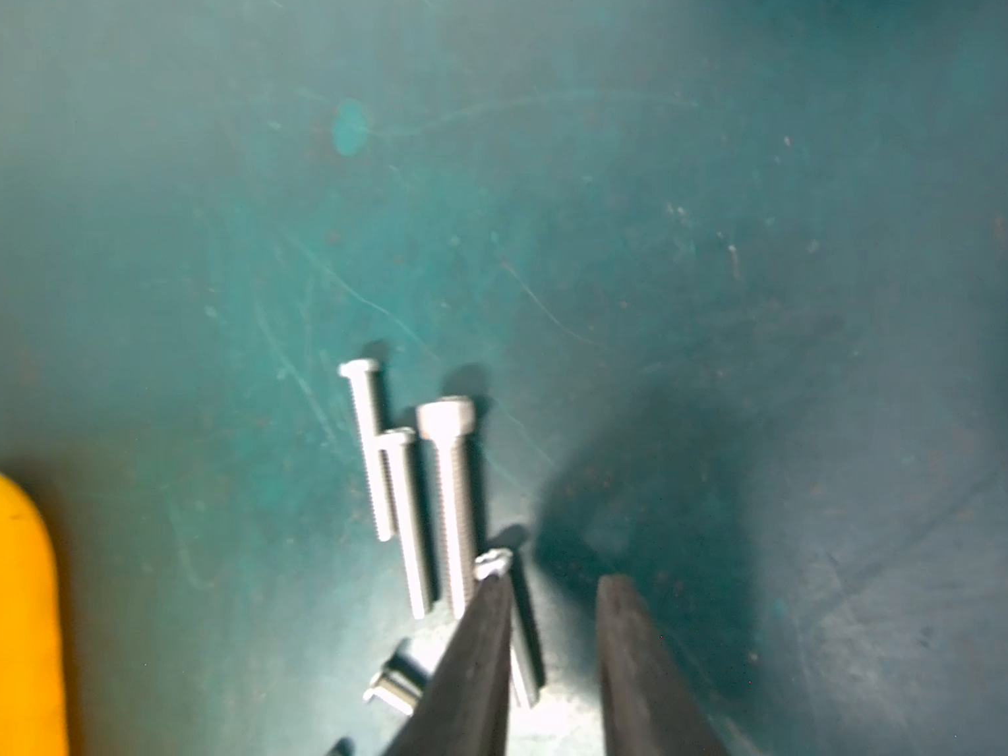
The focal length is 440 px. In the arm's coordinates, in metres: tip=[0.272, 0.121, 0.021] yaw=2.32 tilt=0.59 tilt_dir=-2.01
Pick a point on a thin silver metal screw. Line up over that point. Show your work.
Thin silver metal screw: pixel (396, 441)
Where the gripper would land: (547, 588)
Error right in the image ≈ -0.038 m
Error up in the image ≈ 0.031 m
Image right, in the arm's axes = (cos(yaw), sin(yaw)) = (cos(2.32), sin(2.32)) = (-0.681, 0.732)
Image up, in the arm's axes = (-sin(yaw), cos(yaw)) = (-0.732, -0.681)
Move = error right * image right + error up * image up = -0.038 * (-0.681, 0.732) + 0.031 * (-0.732, -0.681) = (0.003, -0.049) m
New position = tip + move = (0.272, 0.121) + (0.003, -0.049) = (0.275, 0.072) m
Distance to move = sqrt(0.003^2 + (-0.049)^2) = 0.049 m
Already lined up (within 0.02 m)? 0.049 >= 0.02, so no
